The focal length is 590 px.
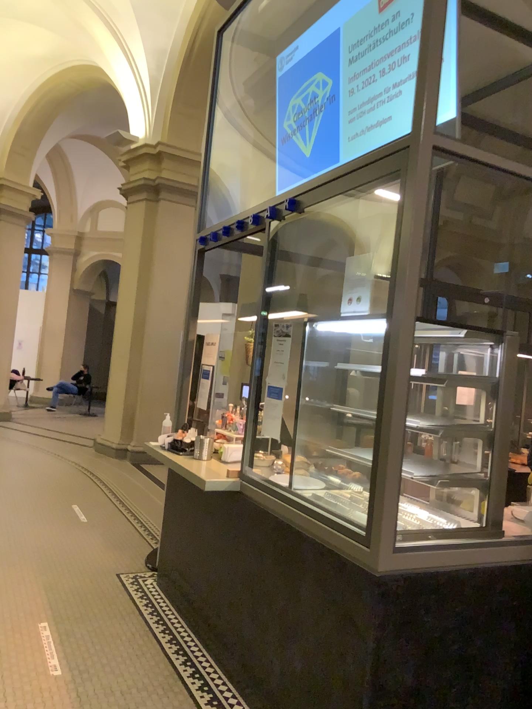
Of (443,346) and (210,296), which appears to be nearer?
(443,346)

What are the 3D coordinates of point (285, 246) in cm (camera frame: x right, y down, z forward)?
(13, -62, 368)

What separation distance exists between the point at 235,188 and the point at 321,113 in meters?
0.95

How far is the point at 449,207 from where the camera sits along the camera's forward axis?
3.06 m

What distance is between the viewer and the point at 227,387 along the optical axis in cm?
416

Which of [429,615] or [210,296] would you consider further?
[210,296]

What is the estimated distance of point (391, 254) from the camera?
7.50 feet

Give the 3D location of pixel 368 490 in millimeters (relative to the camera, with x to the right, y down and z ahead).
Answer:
(386, 536, 2207)

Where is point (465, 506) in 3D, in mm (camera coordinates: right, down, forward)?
(907, 725, 2676)

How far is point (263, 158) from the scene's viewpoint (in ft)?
14.2

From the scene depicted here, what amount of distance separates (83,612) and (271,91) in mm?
3739

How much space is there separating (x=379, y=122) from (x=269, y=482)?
2.03 meters

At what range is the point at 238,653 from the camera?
2951mm

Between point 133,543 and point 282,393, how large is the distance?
264cm

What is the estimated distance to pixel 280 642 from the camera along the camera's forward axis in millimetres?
2605

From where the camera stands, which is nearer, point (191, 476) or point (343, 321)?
point (343, 321)

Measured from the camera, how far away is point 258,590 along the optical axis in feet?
9.36

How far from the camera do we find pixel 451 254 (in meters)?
3.06

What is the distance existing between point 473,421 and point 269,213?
1.58 m

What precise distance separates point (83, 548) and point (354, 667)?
311 cm

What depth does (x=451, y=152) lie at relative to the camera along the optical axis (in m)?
2.29

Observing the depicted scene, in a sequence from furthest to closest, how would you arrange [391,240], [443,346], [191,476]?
[191,476] → [443,346] → [391,240]

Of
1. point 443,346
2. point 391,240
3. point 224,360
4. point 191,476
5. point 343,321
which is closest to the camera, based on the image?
point 391,240
